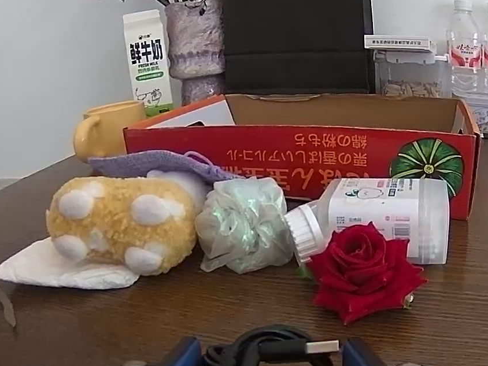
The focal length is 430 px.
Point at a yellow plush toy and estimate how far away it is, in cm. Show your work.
Position in the image: (121, 224)
Edge pixels: (125, 178), (125, 266)
Apparent size = 266 - 178 = 88 px
True size ≈ 5.6 cm
Distance from the camera = focal length * true size / apparent size = 430 * 5.6 / 88 = 27.4 cm
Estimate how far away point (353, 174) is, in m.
0.34
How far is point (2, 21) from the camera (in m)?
0.96
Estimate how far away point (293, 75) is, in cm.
68.4
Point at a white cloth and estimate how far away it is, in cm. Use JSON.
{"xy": [63, 272], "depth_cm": 26.1}
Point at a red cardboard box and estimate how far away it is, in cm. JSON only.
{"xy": [301, 160], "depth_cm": 34.7}
